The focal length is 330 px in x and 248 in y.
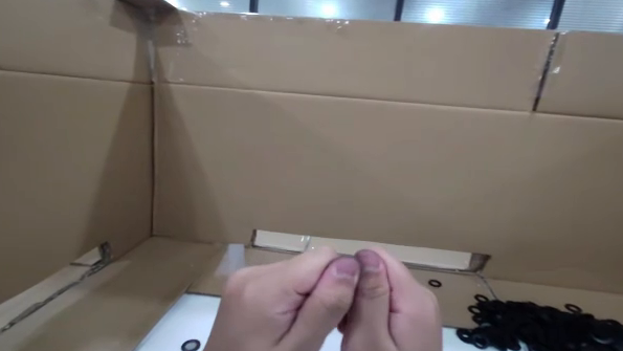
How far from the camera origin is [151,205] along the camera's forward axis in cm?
76.7

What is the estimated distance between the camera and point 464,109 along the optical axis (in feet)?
1.911

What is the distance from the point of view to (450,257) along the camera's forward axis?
782 millimetres

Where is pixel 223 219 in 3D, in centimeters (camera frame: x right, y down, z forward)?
(-19.5, 12.9, 75.5)

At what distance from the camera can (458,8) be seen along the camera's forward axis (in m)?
2.927

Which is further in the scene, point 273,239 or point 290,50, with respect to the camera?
point 273,239

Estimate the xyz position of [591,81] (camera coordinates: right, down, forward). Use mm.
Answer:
(483, -216, 536)

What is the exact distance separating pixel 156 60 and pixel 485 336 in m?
0.864

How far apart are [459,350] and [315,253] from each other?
1.581 feet

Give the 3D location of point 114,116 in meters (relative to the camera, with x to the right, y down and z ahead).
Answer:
(-0.347, -0.139, 0.589)

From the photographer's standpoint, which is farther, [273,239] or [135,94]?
[273,239]

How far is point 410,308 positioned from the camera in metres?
0.174

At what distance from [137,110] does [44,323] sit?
0.473 m

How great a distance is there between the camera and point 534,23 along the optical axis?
226.2 centimetres

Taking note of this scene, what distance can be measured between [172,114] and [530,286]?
86.0cm

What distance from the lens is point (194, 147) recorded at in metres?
0.693

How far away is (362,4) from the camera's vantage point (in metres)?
2.509

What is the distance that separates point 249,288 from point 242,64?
1.844 feet

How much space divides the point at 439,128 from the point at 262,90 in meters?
0.348

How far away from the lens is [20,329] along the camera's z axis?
49.6 cm
